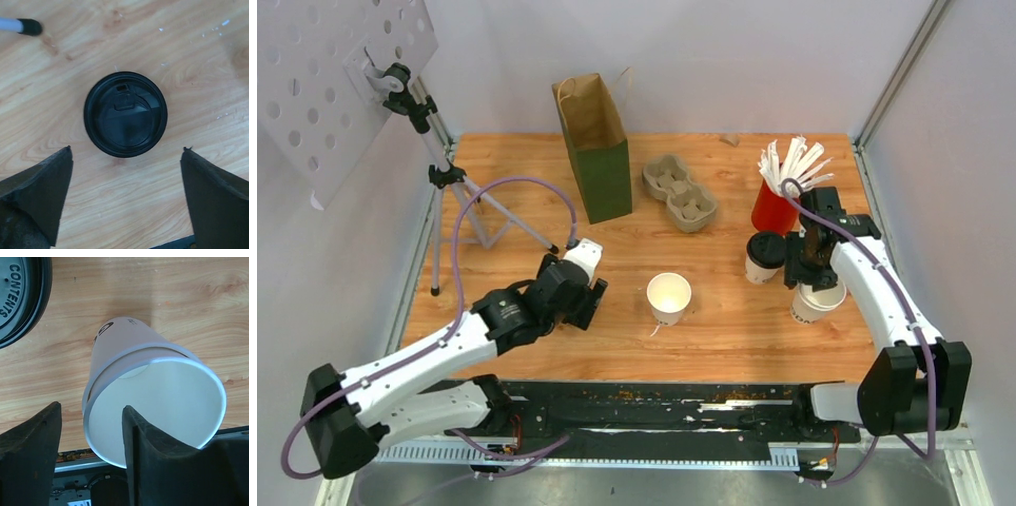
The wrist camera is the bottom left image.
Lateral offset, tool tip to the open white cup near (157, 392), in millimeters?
right 58mm
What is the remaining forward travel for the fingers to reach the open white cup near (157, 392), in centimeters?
4.0cm
